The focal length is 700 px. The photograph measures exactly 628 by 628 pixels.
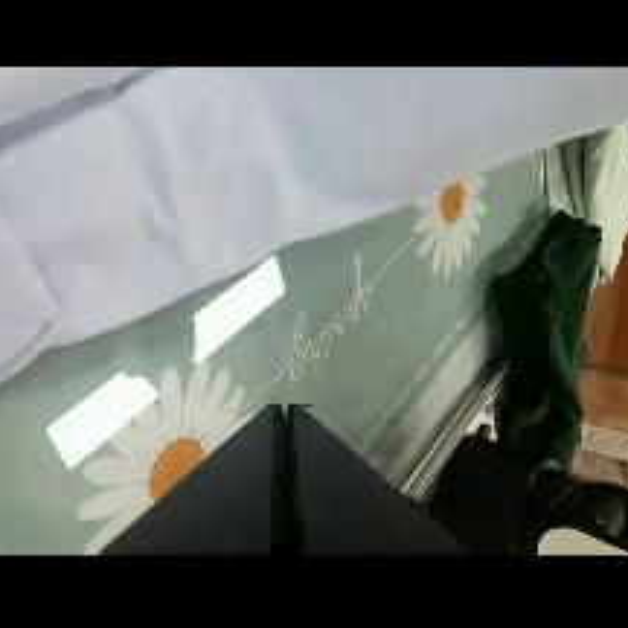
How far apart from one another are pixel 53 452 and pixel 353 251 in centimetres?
23.7

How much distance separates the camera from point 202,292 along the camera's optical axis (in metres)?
0.361

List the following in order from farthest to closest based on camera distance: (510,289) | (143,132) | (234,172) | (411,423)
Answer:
(510,289)
(411,423)
(234,172)
(143,132)

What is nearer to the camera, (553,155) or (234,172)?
(234,172)

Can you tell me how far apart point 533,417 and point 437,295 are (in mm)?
199

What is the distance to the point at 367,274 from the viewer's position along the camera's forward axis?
1.584 ft

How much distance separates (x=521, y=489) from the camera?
55.5 cm

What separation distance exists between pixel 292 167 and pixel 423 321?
217 millimetres

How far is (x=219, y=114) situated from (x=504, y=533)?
0.390 m

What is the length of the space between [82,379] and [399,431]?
1.004 ft

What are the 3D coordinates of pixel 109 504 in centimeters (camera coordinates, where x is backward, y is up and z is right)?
(-33.3, -9.2, -9.9)

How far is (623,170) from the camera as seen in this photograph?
2.715 feet

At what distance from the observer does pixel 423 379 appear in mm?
573

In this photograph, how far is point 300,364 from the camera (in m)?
0.438

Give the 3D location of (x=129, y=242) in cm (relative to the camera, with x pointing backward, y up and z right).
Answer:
(-31.9, 3.3, -8.5)

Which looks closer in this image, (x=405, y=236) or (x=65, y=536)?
(x=65, y=536)

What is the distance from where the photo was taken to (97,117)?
0.294 m

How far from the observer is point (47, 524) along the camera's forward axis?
30.7 cm

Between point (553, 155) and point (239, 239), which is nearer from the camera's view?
point (239, 239)

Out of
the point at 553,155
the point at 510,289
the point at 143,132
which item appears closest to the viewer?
the point at 143,132

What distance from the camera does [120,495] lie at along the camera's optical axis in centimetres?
33.8

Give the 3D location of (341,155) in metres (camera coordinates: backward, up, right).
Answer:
(-0.389, 0.088, 0.015)

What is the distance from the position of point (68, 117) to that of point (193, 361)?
0.137m
